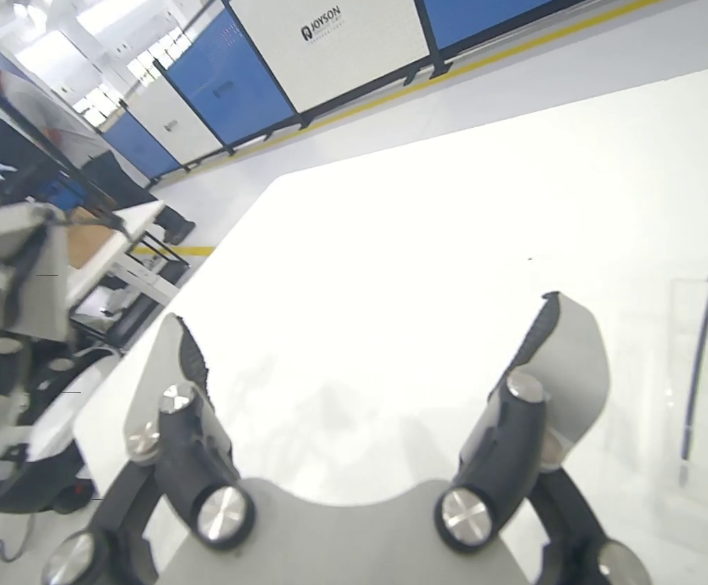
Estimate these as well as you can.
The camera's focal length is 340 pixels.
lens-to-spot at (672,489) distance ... 0.14 m
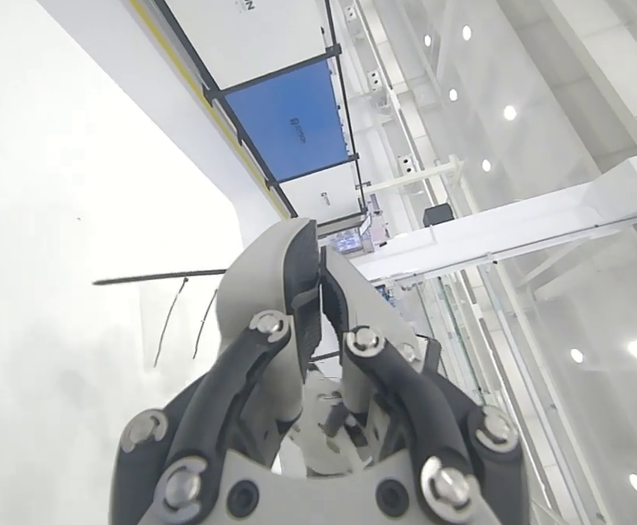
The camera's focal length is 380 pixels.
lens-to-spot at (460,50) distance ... 4.22 m
